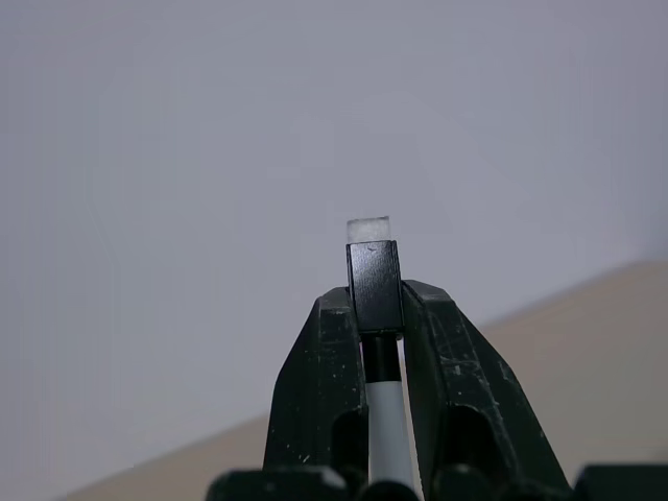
**Question:** What's the camera's distance to pixel 487,377 (m)?
**Answer:** 0.065 meters

**Question:** Depth reading at pixel 452,377 (m)?
**Answer:** 0.064 meters

**Question:** Guess how far pixel 338,312 is from the lens. In m, please.
**Answer:** 0.082 meters

**Question:** How far into the scene is pixel 265,199, counting from the camera (m)?
**Answer:** 0.595 meters

**Question:** What's the distance from my viewpoint to pixel 510,411 (m)?
**Answer:** 0.060 meters

**Question:** the camera and pixel 463,368 more than 0.1 meters apart?
**Answer:** no

**Question:** How far does the camera sit from pixel 394,266 (m)?
**Answer:** 0.098 meters

